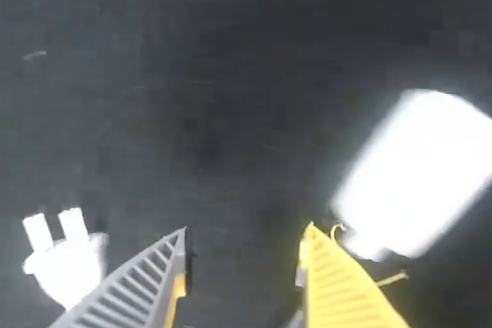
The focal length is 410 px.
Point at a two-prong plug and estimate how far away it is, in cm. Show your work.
Position in the image: (65, 258)
Edges: (35, 278), (85, 226)
Size in pixels = sqrt((85 - 35)^2 + (278 - 226)^2) = 72 px
True size: about 3.0 cm
Distance from the camera = focal length * true size / size in pixels = 410 * 3.0 / 72 = 17.1 cm
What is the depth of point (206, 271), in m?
0.161
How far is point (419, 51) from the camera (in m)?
0.142
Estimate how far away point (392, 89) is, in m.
0.145
